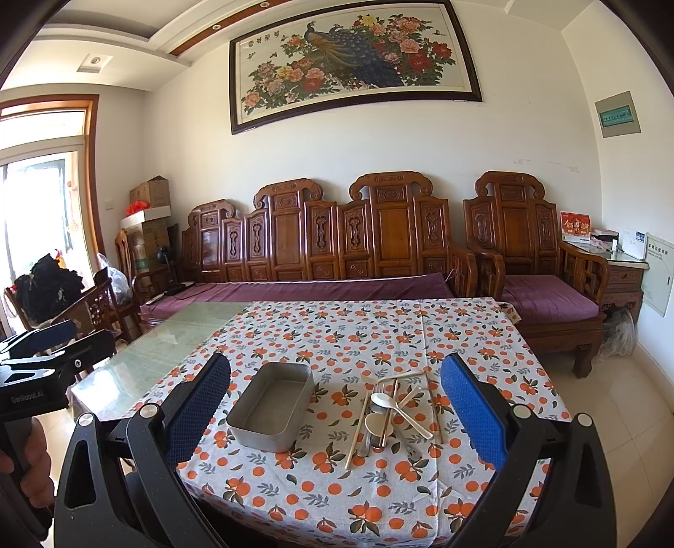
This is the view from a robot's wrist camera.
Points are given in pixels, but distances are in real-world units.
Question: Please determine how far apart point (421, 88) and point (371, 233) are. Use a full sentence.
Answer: Between point (421, 88) and point (371, 233), the distance is 3.5 feet.

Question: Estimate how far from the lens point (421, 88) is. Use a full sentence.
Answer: The depth of point (421, 88) is 4.1 feet.

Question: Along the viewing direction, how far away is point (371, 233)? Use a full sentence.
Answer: The distance between the lens and point (371, 233) is 5.2 feet.

